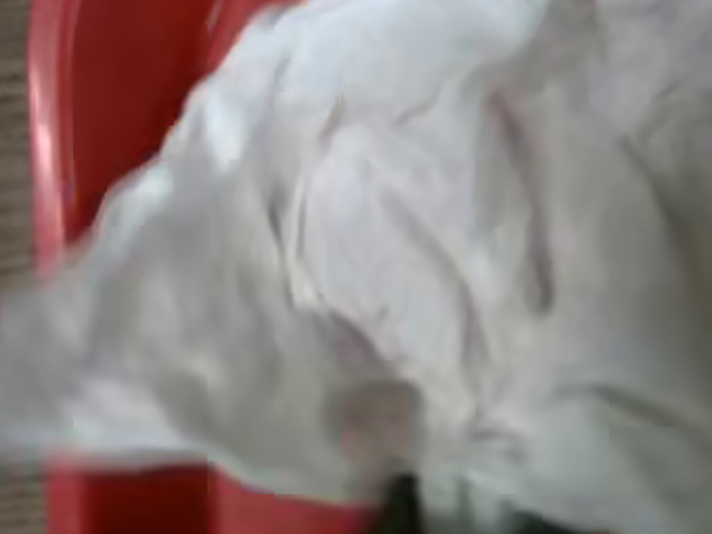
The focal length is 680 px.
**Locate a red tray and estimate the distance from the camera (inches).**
[120, 17], 4 inches

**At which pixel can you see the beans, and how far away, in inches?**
not in frame

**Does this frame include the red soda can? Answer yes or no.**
no

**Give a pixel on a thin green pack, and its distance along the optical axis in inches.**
no thin green pack visible

